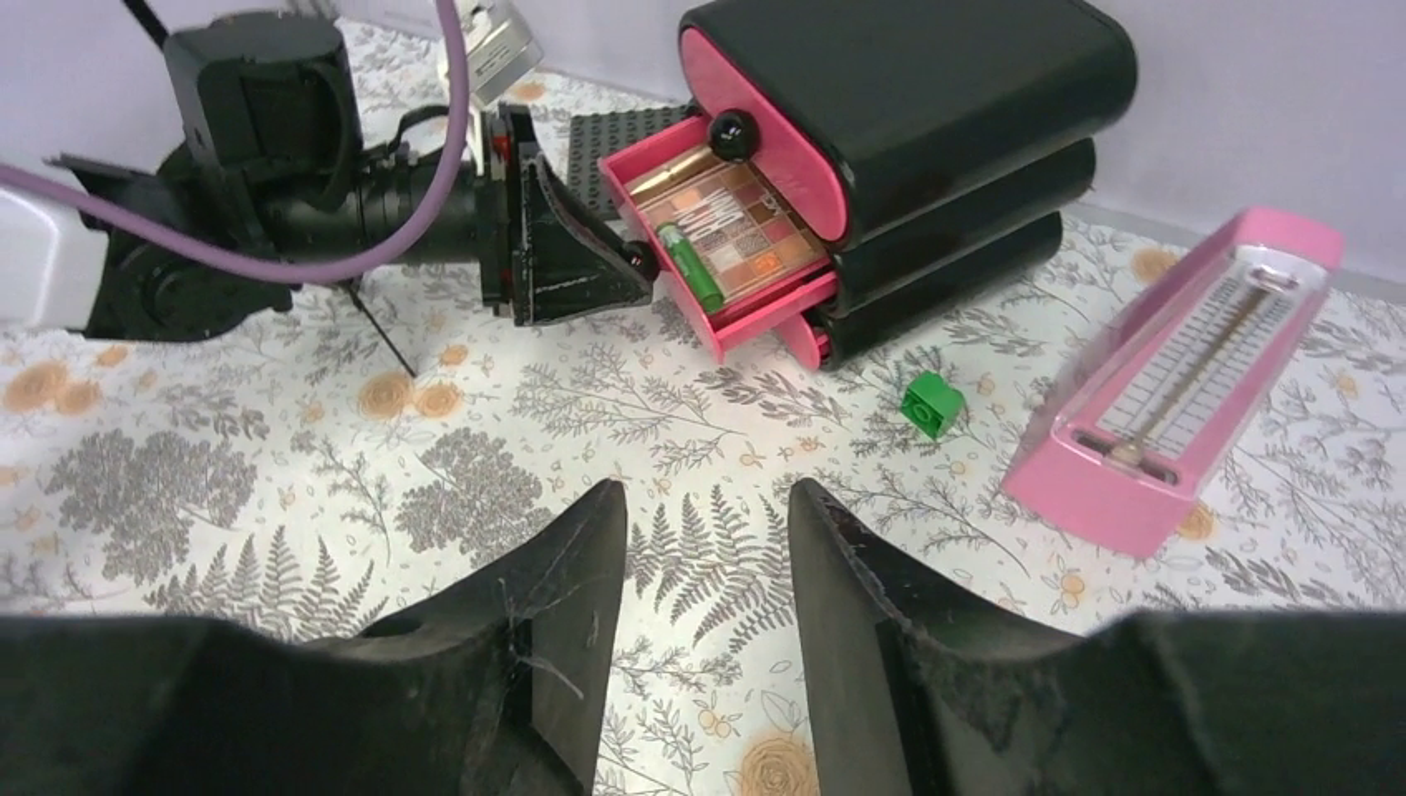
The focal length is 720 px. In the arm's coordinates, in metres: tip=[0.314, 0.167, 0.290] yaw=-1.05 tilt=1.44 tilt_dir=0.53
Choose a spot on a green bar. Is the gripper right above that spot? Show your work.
Green bar: at (685, 257)
Spot straight below the gripper: (746, 718)
Gap right in the picture ≈ -0.026 m
Gap up in the picture ≈ 0.248 m
Picture right, in the arm's axes = (cos(yaw), sin(yaw)) = (cos(-1.05), sin(-1.05)) = (0.498, -0.867)
Picture up, in the arm's axes = (-sin(yaw), cos(yaw)) = (0.867, 0.498)
Move = gap right × picture right + gap up × picture up = -0.026 × (0.498, -0.867) + 0.248 × (0.867, 0.498) = (0.202, 0.146) m
Goal = tip + move = (0.314, 0.167) + (0.202, 0.146) = (0.516, 0.313) m
Distance to move = √(0.202² + 0.146²) = 0.249 m
Lined up (within 0.02 m)? 0.249 ≥ 0.02, so no
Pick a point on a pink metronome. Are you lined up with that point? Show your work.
Pink metronome: at (1154, 398)
Spot straight below the gripper: (746, 718)
Gap right in the picture ≈ 0.212 m
Gap up in the picture ≈ 0.128 m
Picture right, in the arm's axes = (cos(yaw), sin(yaw)) = (cos(-1.05), sin(-1.05)) = (0.498, -0.867)
Picture up, in the arm's axes = (-sin(yaw), cos(yaw)) = (0.867, 0.498)
Move = gap right × picture right + gap up × picture up = 0.212 × (0.498, -0.867) + 0.128 × (0.867, 0.498) = (0.217, -0.120) m
Goal = tip + move = (0.314, 0.167) + (0.217, -0.120) = (0.531, 0.047) m
Distance to move = √(0.217² + (-0.120)²) = 0.248 m
Lined up (within 0.02 m)? 0.248 ≥ 0.02, so no
